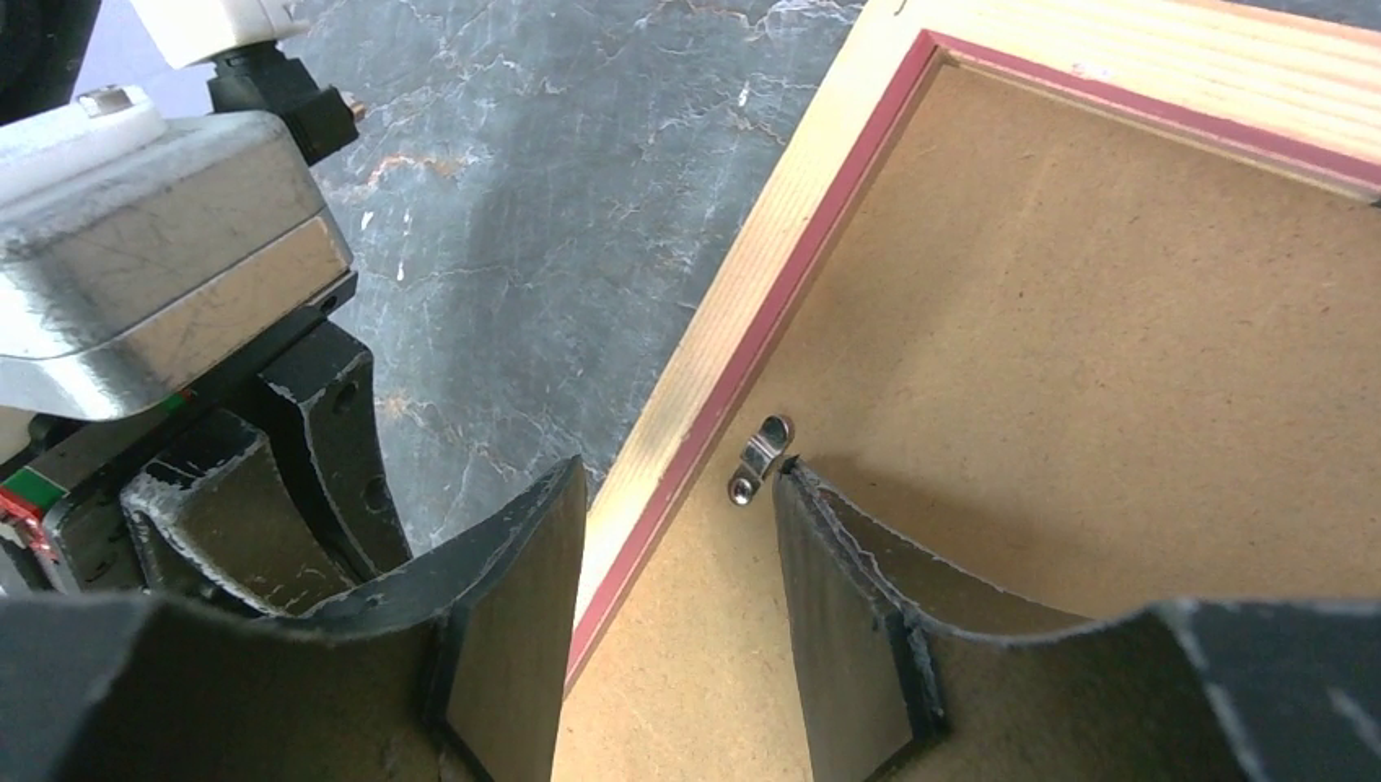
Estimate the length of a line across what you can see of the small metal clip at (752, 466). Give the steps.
Physical size ≈ 2.3 cm
Opposite edges: (730, 498), (785, 419)
Size in pixels = sqrt((785 - 730)^2 + (498 - 419)^2) = 96 px
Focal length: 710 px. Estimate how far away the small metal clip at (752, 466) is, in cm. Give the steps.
Depth = focal length * physical size / size in pixels = 710 * 2.3 / 96 = 17.0 cm
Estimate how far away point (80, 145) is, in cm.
8.3
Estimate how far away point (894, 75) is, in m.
0.142
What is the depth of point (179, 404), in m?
0.125
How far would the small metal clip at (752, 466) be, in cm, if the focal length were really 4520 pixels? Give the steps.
Depth = focal length * physical size / size in pixels = 4520 * 2.3 / 96 = 108.3 cm
